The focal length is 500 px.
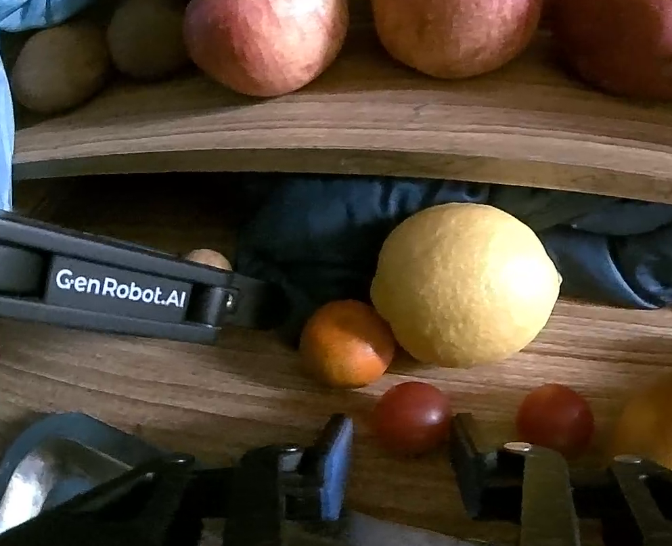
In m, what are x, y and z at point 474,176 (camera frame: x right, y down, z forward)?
(0.046, -0.033, 0.163)

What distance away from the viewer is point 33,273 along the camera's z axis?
115mm

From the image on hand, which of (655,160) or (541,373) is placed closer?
(655,160)

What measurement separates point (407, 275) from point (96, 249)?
9.5 centimetres

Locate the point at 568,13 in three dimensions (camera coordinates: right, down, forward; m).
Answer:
(0.082, -0.098, 0.154)

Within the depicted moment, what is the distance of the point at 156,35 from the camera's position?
0.695ft

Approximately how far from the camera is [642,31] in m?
0.14

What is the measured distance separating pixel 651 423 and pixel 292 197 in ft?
0.47

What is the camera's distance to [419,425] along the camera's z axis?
0.15 meters

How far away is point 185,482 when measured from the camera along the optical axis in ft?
0.26

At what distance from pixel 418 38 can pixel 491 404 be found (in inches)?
5.27

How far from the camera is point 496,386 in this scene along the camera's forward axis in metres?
0.17

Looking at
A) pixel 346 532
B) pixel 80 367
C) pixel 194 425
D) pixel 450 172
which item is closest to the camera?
pixel 346 532

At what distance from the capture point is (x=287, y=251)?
0.644ft

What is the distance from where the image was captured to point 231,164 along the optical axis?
190 mm

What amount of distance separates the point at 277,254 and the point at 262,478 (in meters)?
0.13

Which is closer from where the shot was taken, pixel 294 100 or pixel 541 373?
pixel 541 373

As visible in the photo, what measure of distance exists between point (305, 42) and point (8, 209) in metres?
0.18

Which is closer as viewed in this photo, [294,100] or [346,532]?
[346,532]

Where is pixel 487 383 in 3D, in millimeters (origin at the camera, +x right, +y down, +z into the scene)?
(54, 40, 173)

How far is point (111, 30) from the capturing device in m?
0.22

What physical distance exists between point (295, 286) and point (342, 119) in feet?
0.22

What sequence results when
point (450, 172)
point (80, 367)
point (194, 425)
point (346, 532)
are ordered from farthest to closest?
point (80, 367)
point (194, 425)
point (450, 172)
point (346, 532)
